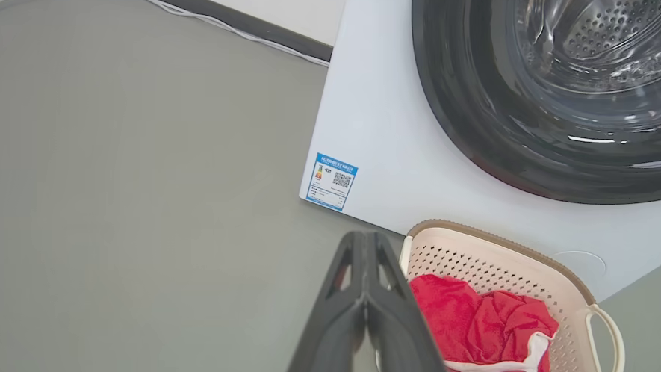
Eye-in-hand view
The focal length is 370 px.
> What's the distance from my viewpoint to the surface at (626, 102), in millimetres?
It's about 449mm away.
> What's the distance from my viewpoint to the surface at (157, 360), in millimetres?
It's about 470mm away.
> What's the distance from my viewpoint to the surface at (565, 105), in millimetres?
It's about 460mm away.
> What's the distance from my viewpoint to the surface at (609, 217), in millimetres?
It's about 536mm away.
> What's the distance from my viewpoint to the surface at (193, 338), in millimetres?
It's about 500mm away.
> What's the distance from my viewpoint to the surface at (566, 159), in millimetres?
It's about 472mm away.
